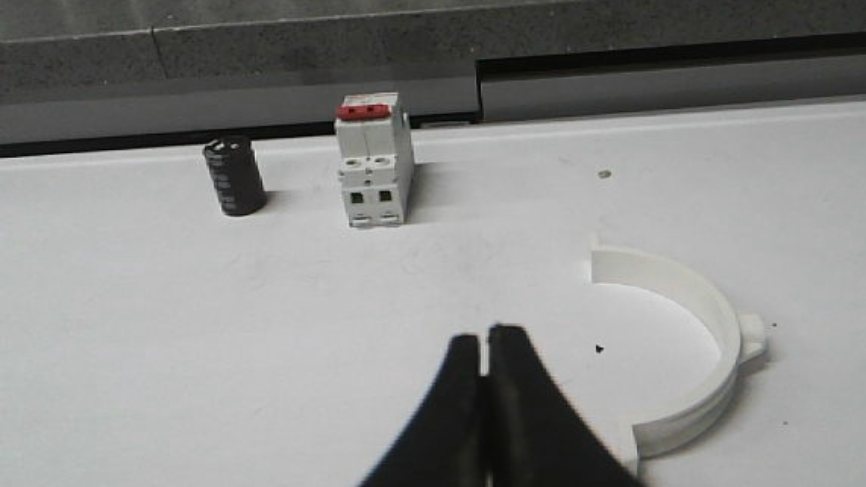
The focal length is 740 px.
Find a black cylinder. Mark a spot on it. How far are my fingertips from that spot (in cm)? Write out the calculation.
Where the fingertips would meet: at (499, 389), depth ≈ 11.7 cm
Black cylinder: at (231, 160), depth ≈ 47.6 cm
Forward = object depth - fingertip depth = 47.6 - 11.7 = 35.9 cm
Right of the fingertips ≈ -16.1 cm
Down from the fingertips ≈ -4.7 cm
Total distance = √(forward² + right² + down²) = √(35.9² + (-16.1)² + (-4.7)²) = 39.6 cm
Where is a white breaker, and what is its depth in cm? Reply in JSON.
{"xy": [372, 126], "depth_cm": 45.0}
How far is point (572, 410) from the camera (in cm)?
8.7
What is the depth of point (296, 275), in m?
0.433
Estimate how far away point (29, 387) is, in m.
0.372
